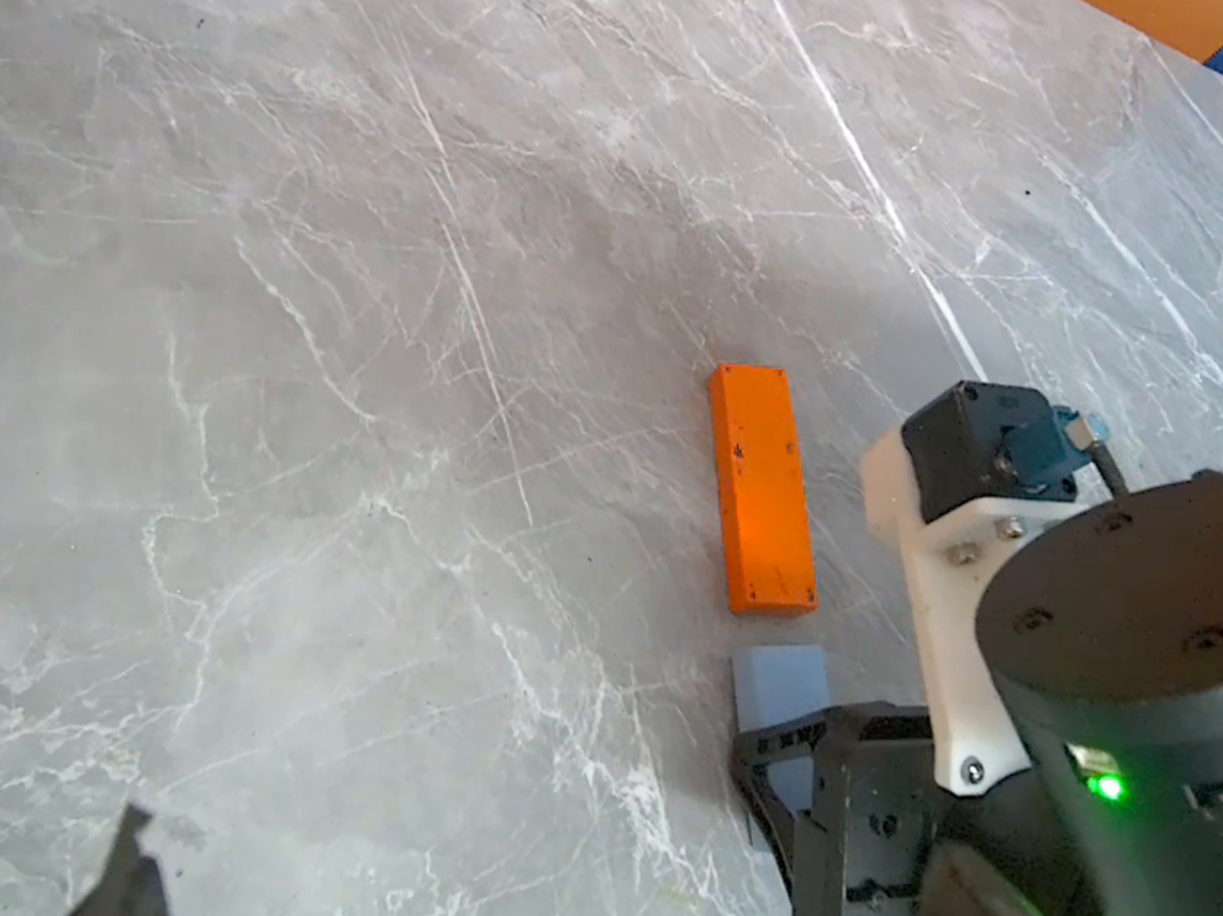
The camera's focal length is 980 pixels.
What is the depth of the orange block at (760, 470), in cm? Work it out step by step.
Real size ~ 8.7 cm
Edges: (751, 367), (774, 612)
Apparent size = sqrt((774 - 751)**2 + (612 - 367)**2) = 246 px
Distance = focal length * real size / apparent size = 980 * 8.7 / 246 = 34.7 cm
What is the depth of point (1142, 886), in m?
0.142
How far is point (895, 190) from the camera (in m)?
0.464
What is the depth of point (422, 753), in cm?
30.9
